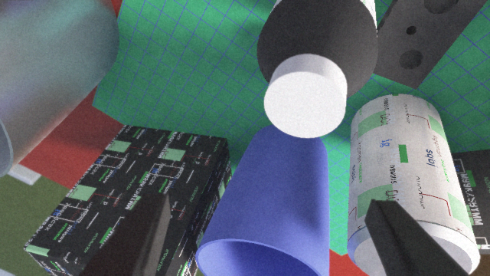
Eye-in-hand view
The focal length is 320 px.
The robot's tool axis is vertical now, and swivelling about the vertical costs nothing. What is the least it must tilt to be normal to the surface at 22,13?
about 89°

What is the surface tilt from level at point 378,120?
about 90°

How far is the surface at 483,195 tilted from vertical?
about 0°

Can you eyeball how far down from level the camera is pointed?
about 45°

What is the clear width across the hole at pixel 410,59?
about 15 millimetres

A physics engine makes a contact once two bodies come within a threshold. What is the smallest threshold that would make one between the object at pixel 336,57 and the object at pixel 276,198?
about 81 millimetres

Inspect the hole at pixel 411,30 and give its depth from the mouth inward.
about 6 millimetres

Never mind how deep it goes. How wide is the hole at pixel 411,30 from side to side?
about 6 millimetres

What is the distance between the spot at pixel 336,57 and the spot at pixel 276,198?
about 123 millimetres

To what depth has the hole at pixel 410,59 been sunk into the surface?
about 4 millimetres

